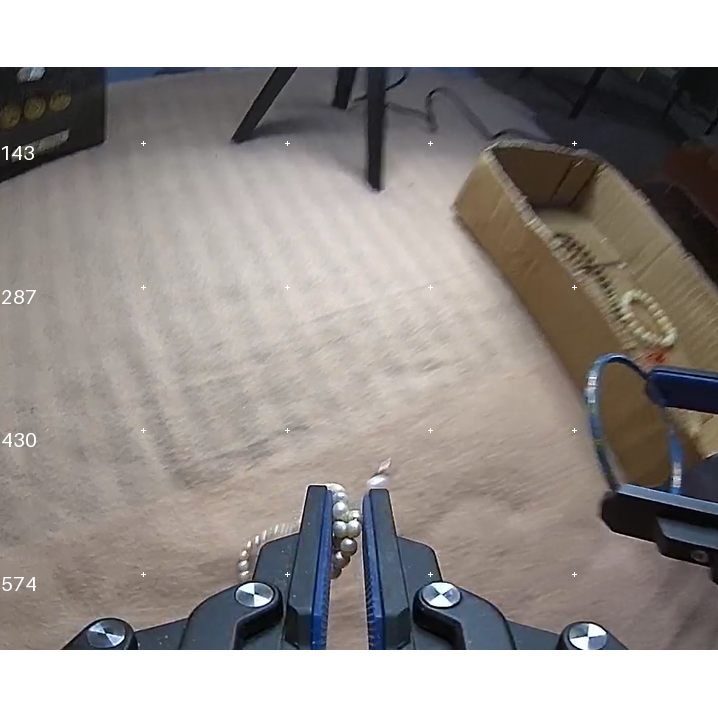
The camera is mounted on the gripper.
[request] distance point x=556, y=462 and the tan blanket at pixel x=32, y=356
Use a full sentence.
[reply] A string stretched from point x=556, y=462 to the tan blanket at pixel x=32, y=356 would measure 11.7 in.
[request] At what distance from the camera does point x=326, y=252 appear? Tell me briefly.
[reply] Point x=326, y=252 sits 11.9 in from the camera.
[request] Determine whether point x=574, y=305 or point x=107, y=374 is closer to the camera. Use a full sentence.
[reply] Point x=574, y=305 and point x=107, y=374 differ in depth, and the closer of them is point x=107, y=374.
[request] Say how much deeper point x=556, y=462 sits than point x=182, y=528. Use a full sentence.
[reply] The depth gap between point x=182, y=528 and the farther point x=556, y=462 is 2.8 in.
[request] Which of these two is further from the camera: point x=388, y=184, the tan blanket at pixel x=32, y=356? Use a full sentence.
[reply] Comparing how far point x=388, y=184 and the tan blanket at pixel x=32, y=356 are from the camera, the farther is point x=388, y=184.
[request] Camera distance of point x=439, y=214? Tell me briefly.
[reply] Point x=439, y=214 is at a depth of 14.2 in.
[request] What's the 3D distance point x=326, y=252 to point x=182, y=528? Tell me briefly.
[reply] Between point x=326, y=252 and point x=182, y=528, the distance is 7.5 in.
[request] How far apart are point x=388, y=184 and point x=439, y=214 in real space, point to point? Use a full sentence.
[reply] A string stretched from point x=388, y=184 to point x=439, y=214 would measure 1.9 in.
